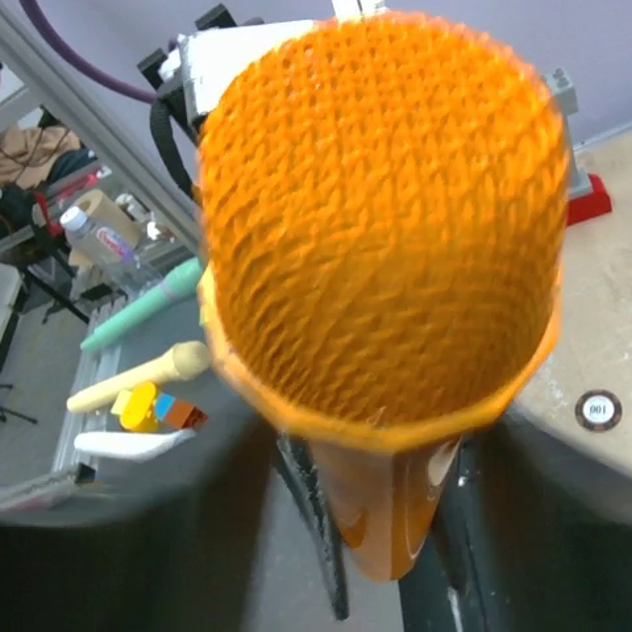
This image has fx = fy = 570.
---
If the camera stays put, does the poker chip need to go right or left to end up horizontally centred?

left

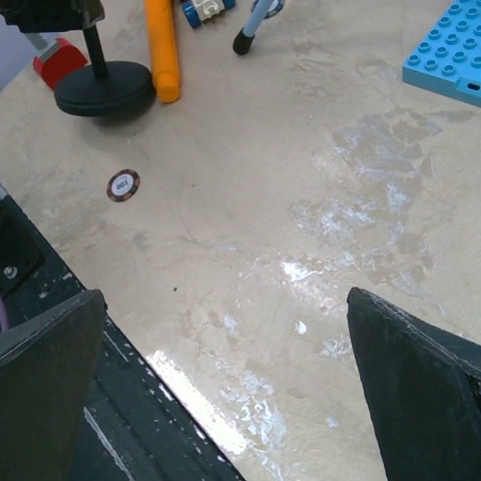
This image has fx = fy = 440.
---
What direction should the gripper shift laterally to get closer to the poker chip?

left

